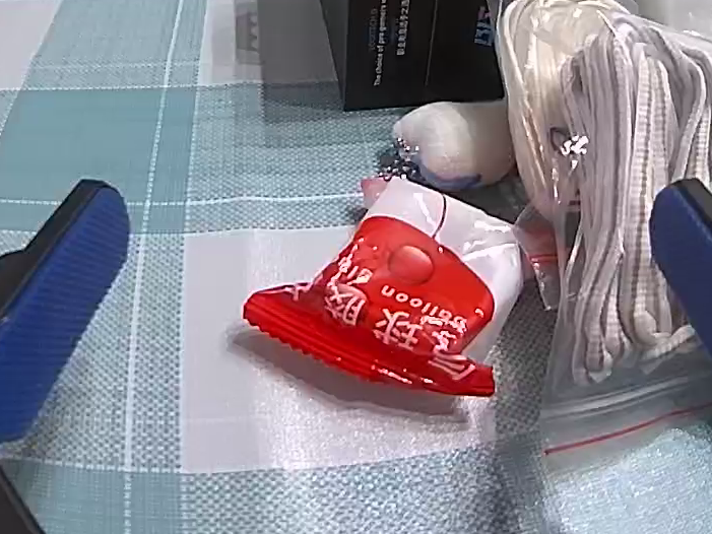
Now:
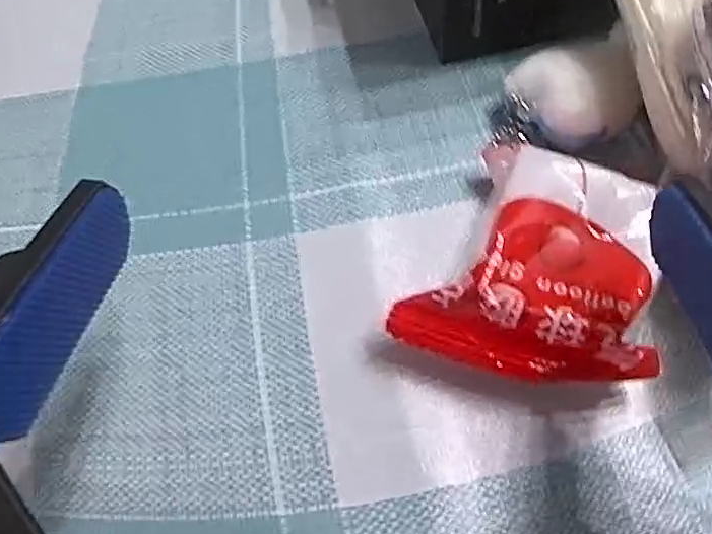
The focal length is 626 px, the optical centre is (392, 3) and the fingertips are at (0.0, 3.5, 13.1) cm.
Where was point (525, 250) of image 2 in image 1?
[375, 260]
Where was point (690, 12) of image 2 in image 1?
[560, 70]
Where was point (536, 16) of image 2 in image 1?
[434, 74]
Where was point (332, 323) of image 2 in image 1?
[204, 314]
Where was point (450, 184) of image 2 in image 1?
[331, 209]
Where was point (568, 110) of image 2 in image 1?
[445, 154]
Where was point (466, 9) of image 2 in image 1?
[368, 60]
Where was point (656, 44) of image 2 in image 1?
[527, 97]
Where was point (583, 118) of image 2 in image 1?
[458, 162]
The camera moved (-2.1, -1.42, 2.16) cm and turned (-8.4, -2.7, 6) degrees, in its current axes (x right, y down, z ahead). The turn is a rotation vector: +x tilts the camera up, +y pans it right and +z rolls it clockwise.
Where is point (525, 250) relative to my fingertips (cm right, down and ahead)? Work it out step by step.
Same point in image 1: (375, 260)
Lens distortion: too large to triangulate
Depth by eye ≈ 12.8 cm
Right of the camera ≈ 2.9 cm
Down from the camera ≈ 5.5 cm
Offset = (right, down, depth) − fingertips = (2.9, 5.5, 12.8) − (0.0, 3.5, 13.1) = (2.9, 2.0, -0.3) cm
Between the fingers? no
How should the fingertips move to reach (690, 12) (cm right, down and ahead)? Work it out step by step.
Same point in image 1: (560, 70)
Lens distortion: too large to triangulate
Depth by eye ≈ 15.6 cm
Right of the camera ≈ 8.1 cm
Down from the camera ≈ 0.3 cm
Offset = (right, down, depth) − fingertips = (8.1, 0.3, 15.6) − (0.0, 3.5, 13.1) = (8.1, -3.2, 2.5) cm
Between the fingers? no
